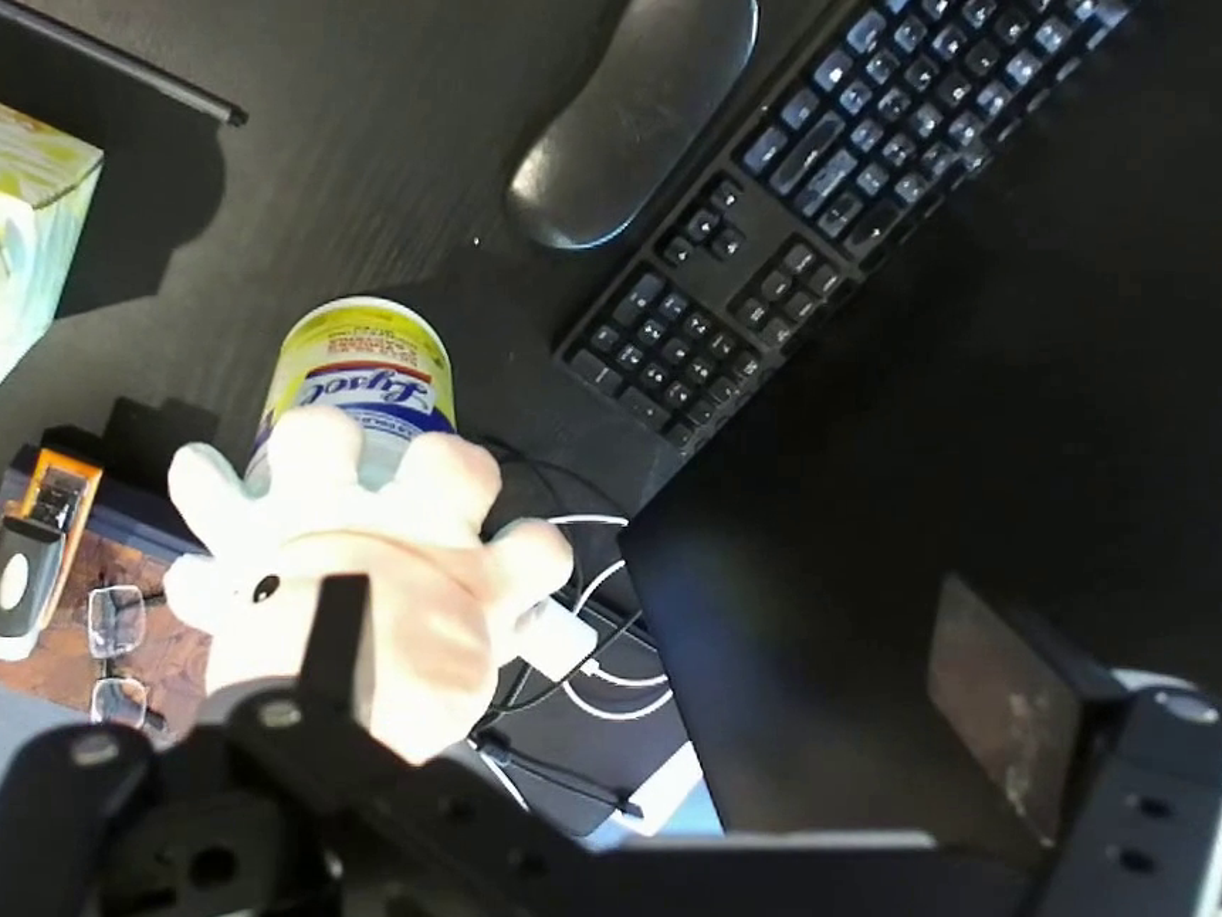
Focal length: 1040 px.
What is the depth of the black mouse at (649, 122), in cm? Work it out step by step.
True size ≈ 6.3 cm
Opposite edges: (588, 81), (689, 150)
Size in the image = √((689 − 588)² + (150 − 81)²) = 122 px
Distance = focal length × true size / size in the image = 1040 × 6.3 / 122 = 53.7 cm
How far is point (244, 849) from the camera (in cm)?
11.4
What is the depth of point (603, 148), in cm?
54.5
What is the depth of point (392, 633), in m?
0.386
